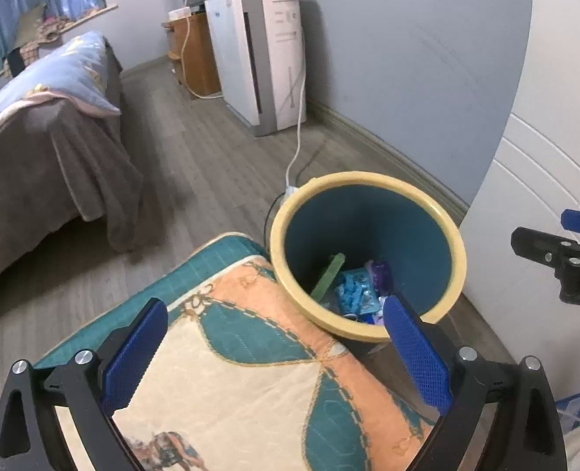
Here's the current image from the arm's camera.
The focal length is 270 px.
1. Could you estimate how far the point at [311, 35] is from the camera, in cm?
78.2
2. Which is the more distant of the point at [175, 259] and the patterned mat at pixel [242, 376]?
point at [175, 259]
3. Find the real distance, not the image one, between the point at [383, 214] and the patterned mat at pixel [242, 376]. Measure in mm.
325
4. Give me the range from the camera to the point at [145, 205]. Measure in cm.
77.4
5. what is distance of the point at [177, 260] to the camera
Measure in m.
0.638
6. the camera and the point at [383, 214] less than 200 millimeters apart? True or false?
False
